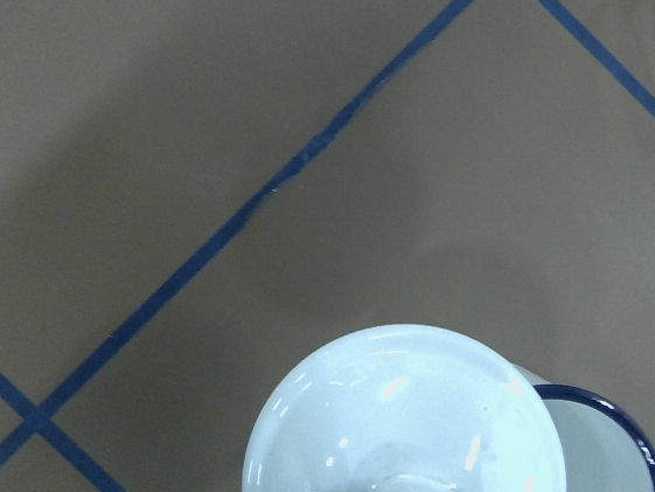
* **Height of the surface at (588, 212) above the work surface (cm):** 0.0
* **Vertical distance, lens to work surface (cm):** 32.9
